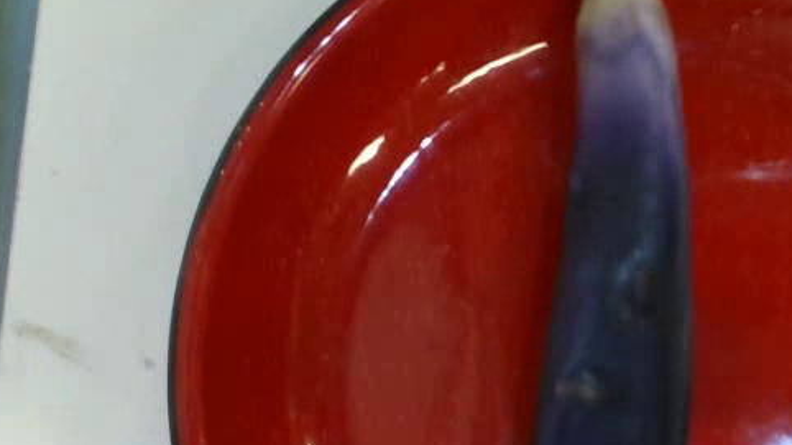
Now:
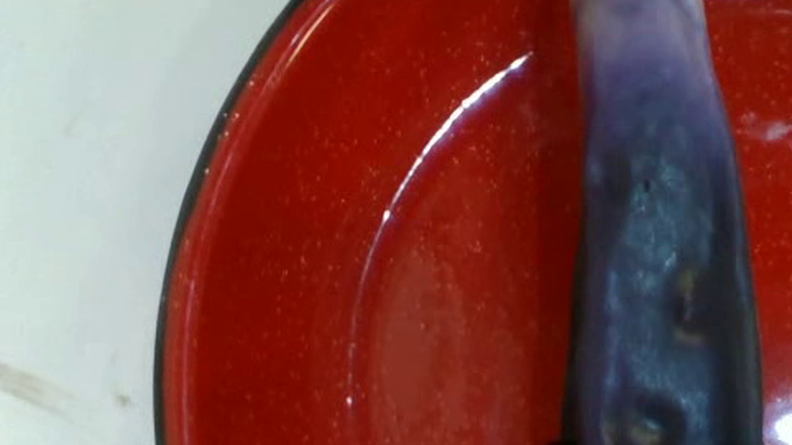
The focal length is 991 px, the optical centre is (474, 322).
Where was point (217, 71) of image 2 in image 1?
[242, 95]
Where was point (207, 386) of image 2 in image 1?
[213, 348]
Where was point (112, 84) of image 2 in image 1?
[156, 103]
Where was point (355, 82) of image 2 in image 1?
[350, 107]
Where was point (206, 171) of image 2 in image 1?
[222, 172]
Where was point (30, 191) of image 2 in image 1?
[83, 188]
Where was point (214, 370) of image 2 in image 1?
[219, 335]
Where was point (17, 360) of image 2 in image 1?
[63, 327]
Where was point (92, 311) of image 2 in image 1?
[127, 289]
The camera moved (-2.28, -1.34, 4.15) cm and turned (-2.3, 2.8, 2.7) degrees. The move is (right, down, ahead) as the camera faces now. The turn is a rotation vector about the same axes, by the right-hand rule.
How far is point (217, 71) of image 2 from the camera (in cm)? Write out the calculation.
In image 1: (242, 95)
Lens distortion: small
Without the rotation = (242, 95) rotated by (2.3, -2.8, -2.7) degrees = (176, 62)
Parallax in x = 176 - 217 = -41 px
Pixels from centre = 176 - 474 = -298 px
Depth = (focal length × move right - pixels from centre × move ahead) / parallax = (991 × (-2.28) - (-298) × 4.15) / (-41) = (-2259.48 - (-1236.7)) / (-41) = -1022.78 / (-41) = 24.9 cm
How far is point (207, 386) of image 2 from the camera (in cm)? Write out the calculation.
In image 1: (213, 348)
Lens distortion: small
Without the rotation = (213, 348) rotated by (2.3, -2.8, -2.7) degrees = (161, 322)
Parallax in y = 322 - 386 = -64 px
Pixels from centre = 322 - 322 = 0 px
Depth = (focal length × move down - pixels from centre × move ahead) / parallax = (991 × (-1.34) - 0 × 4.15) / (-64) = (-1327.94 - 0) / (-64) = -1327.94 / (-64) = 20.7 cm
